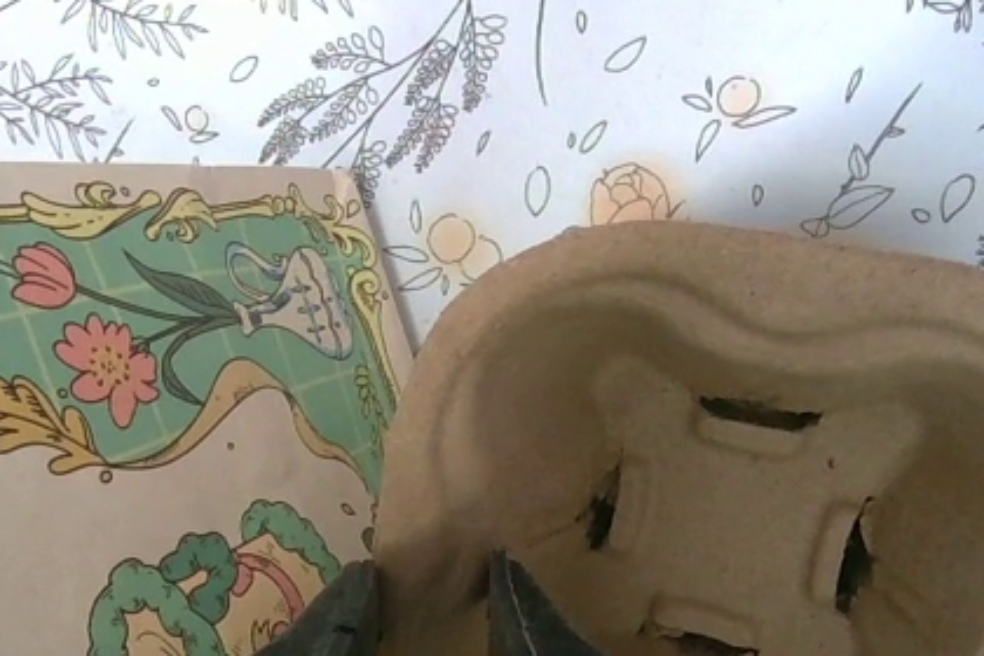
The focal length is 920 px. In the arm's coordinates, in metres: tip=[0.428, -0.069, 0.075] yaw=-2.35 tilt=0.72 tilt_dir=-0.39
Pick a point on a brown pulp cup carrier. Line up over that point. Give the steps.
Brown pulp cup carrier: at (849, 490)
Where the gripper would land: (432, 583)
Error right in the image ≈ 0.064 m
Error up in the image ≈ 0.010 m
Image right, in the arm's axes = (cos(yaw), sin(yaw)) = (cos(-2.35), sin(-2.35)) = (-0.703, -0.711)
Image up, in the arm's axes = (-sin(yaw), cos(yaw)) = (0.711, -0.703)
Move = error right · image right + error up · image up = 0.064 · (-0.703, -0.711) + 0.010 · (0.711, -0.703) = (-0.038, -0.053) m
New position = tip + move = (0.428, -0.069) + (-0.038, -0.053) = (0.390, -0.122) m
Length of the move = √((-0.038)² + (-0.053)²) = 0.065 m
Lined up to begin with (within 0.02 m)? 0.065 ≥ 0.02, so no
